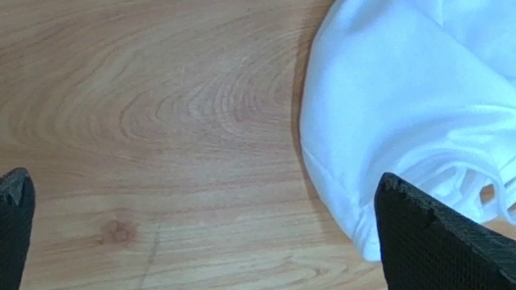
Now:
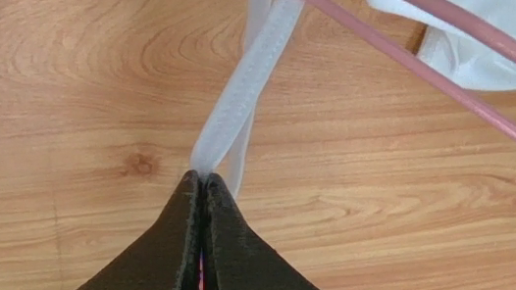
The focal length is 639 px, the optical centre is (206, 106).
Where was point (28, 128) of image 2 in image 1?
hidden
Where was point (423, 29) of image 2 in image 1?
hidden
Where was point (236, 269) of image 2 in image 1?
on the gripper
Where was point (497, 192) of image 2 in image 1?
hidden
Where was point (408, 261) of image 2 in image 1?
out of view
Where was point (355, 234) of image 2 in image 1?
out of view
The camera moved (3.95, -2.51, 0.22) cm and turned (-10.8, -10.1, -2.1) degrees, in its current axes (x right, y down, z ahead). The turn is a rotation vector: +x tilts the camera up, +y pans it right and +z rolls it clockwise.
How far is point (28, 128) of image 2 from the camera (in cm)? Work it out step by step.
Match in image 1: hidden, so can't triangulate
Estimated depth ≈ 27.2 cm
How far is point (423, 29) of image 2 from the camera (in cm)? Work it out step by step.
Match in image 1: hidden, so can't triangulate
Estimated depth ≈ 28.0 cm
